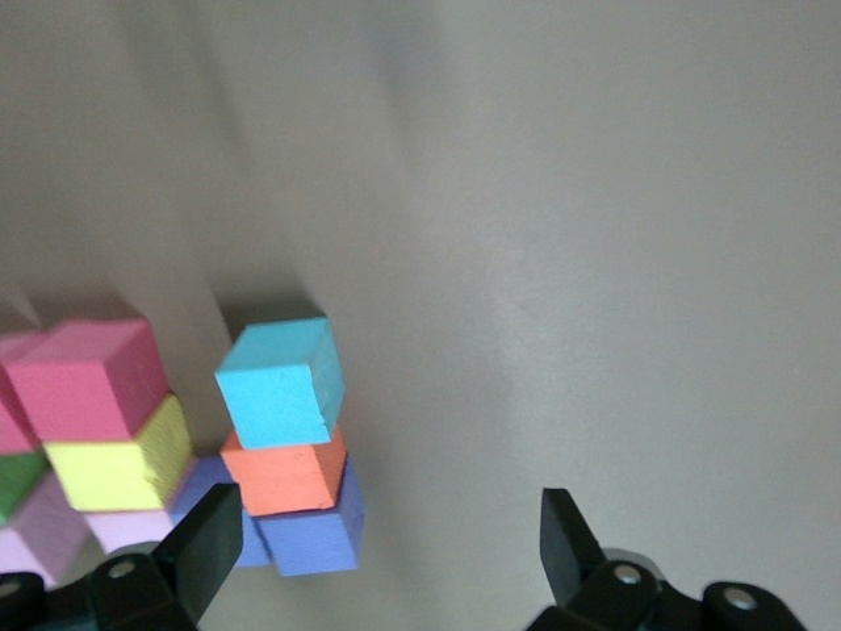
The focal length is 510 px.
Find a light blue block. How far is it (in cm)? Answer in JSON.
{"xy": [279, 377], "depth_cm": 30.3}
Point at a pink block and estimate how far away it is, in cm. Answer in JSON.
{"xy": [92, 381], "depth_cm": 31.0}
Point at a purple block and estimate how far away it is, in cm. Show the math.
Pixel: (310, 542)
Endpoints: (271, 550), (363, 508)
Apparent span = √((363 - 271)² + (550 - 508)²) = 101 px
Physical span ≈ 7.4 cm
Depth = focal length · physical span / apparent span = 510 · 7.4 / 101 = 37.4 cm
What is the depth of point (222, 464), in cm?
40.2
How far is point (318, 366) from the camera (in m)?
0.319
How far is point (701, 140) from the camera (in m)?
0.301
